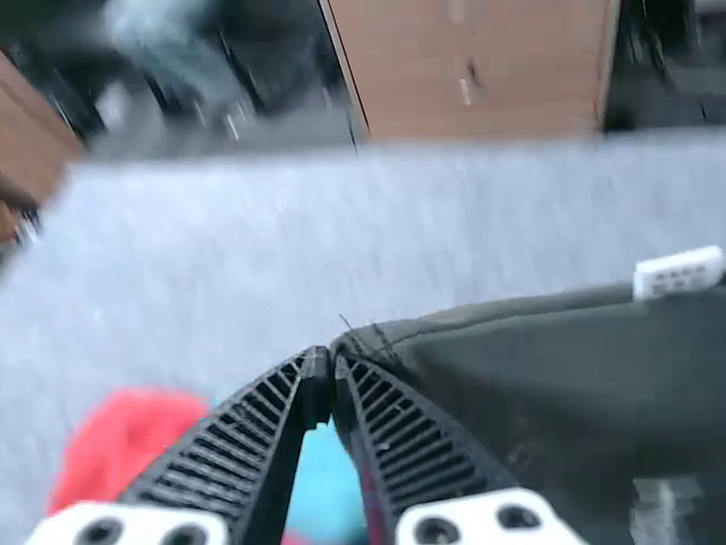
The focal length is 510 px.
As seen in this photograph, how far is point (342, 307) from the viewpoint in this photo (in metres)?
0.330

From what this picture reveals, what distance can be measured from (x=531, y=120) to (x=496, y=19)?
10.16 inches

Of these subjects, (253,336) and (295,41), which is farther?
(295,41)

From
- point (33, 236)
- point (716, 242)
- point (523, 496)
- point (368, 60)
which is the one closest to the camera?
point (523, 496)

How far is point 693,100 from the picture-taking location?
1192 millimetres

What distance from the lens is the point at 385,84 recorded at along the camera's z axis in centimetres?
116.9

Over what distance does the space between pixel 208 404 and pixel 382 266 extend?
139 mm

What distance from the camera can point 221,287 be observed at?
36.5cm

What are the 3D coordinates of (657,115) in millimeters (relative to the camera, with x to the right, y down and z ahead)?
(706, -353, 1193)

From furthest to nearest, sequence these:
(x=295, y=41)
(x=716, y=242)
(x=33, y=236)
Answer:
(x=295, y=41)
(x=33, y=236)
(x=716, y=242)

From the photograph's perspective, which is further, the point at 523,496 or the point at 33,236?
the point at 33,236

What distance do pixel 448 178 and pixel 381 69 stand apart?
85.8 centimetres

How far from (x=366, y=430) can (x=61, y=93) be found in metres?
2.189

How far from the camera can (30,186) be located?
163.5 cm

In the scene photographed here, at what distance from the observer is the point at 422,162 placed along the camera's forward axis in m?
0.383

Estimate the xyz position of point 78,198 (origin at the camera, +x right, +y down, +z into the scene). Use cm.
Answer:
(-24.4, -6.4, 46.6)

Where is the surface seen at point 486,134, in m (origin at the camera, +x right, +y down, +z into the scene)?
(0.321, -0.318, 1.227)

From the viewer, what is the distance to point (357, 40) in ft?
3.581

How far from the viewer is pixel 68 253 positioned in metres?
0.429

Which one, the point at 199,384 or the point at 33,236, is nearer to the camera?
the point at 199,384

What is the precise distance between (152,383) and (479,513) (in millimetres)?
302

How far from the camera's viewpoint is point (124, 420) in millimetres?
306

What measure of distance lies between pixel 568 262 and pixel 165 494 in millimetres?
278
